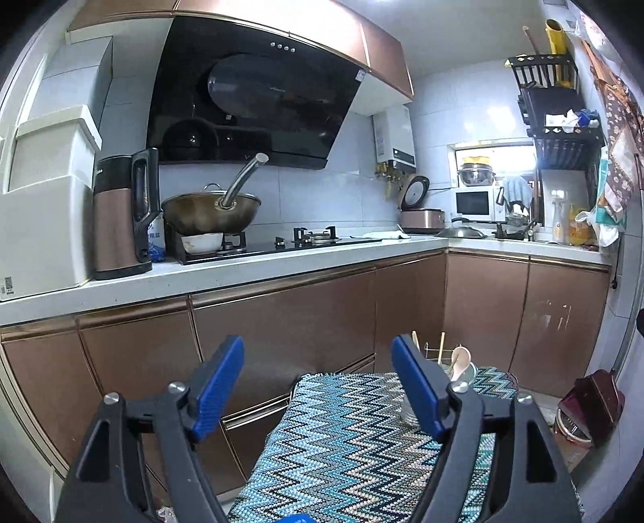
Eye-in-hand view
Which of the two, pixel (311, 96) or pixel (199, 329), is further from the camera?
pixel (311, 96)

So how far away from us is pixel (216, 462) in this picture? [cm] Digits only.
49.9

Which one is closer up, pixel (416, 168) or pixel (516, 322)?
pixel (516, 322)

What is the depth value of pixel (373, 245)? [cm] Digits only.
76.4

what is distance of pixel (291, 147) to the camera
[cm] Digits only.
105.9

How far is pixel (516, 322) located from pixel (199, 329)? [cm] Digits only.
126.8

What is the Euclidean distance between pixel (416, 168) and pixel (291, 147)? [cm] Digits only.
110.1

